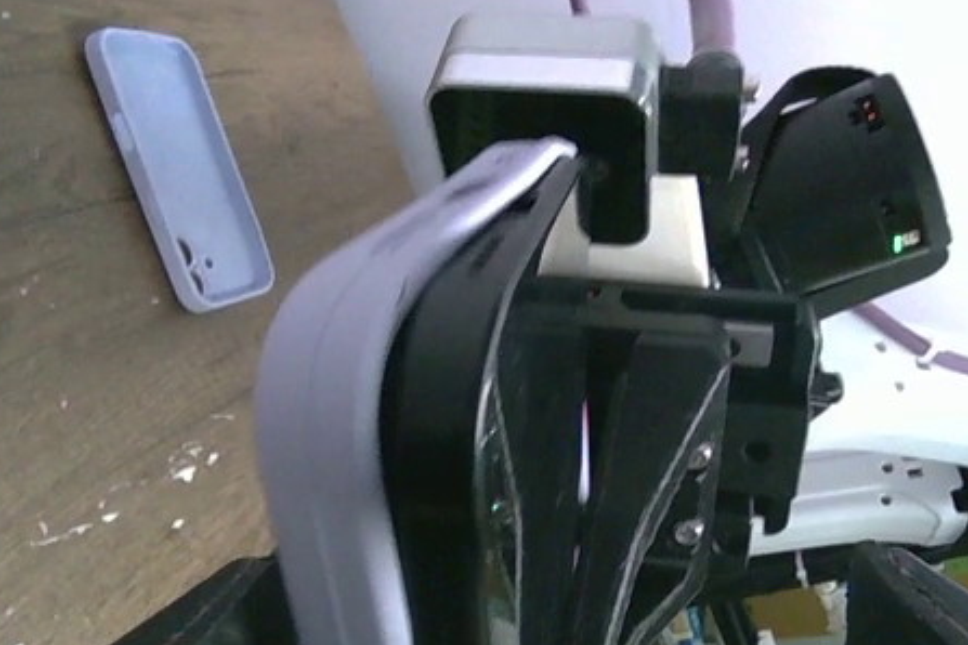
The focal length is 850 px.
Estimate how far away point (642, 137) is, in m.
0.16
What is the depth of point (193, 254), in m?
0.45
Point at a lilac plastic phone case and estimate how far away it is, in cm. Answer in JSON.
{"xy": [330, 503], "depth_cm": 6.9}
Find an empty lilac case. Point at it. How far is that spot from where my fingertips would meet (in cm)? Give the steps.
Where the fingertips would meet: pixel (570, 602), depth ≈ 9.5 cm
Empty lilac case: pixel (180, 167), depth ≈ 45.7 cm
Ahead = object depth − fingertip depth = 45.7 − 9.5 = 36.2 cm
Right of the fingertips ≈ -20.9 cm
Down from the fingertips ≈ -10.3 cm
Straight-line distance = √(ahead² + right² + down²) = √(36.2² + (-20.9)² + (-10.3)²) = 43.1 cm
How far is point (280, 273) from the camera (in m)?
0.52
